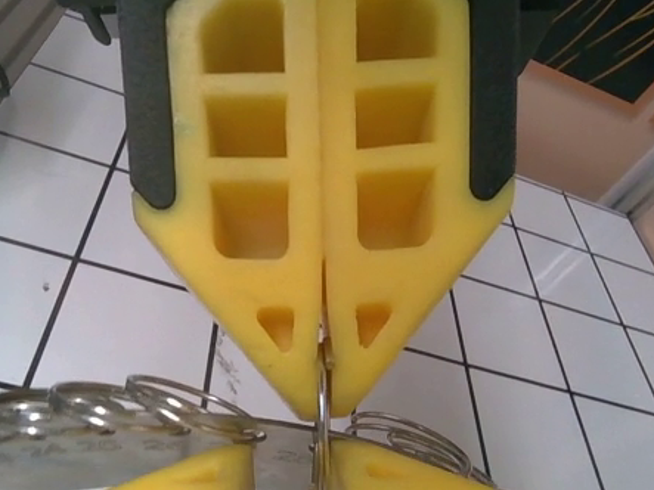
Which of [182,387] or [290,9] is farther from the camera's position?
[182,387]

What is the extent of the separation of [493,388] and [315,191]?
41.8 cm

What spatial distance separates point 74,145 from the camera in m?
0.444

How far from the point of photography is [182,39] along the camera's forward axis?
0.251 feet

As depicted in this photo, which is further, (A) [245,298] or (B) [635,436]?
(B) [635,436]

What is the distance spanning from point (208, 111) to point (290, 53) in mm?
13

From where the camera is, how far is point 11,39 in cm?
49.8

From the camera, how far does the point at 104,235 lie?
1.302 feet

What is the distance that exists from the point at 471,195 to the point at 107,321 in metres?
0.319

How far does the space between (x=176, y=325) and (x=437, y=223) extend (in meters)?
0.319

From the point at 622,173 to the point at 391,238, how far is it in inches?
31.60

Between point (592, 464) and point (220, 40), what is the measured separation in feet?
1.531

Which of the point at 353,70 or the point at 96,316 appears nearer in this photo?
the point at 353,70

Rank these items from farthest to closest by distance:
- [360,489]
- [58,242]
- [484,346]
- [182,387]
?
[484,346], [58,242], [182,387], [360,489]

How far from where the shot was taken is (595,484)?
43.4cm

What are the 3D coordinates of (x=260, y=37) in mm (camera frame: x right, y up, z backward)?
(-9, 29, -83)

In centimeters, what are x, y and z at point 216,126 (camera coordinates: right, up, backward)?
(-1.5, 1.7, -8.1)

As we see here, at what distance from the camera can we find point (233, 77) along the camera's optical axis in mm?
77

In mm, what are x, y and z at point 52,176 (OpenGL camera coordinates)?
(-201, 51, -413)

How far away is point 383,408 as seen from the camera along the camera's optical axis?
0.400m

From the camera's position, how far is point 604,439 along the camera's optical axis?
1.549ft

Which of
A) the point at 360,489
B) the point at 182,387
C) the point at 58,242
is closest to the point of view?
the point at 360,489

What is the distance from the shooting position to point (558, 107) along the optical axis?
2.367 ft
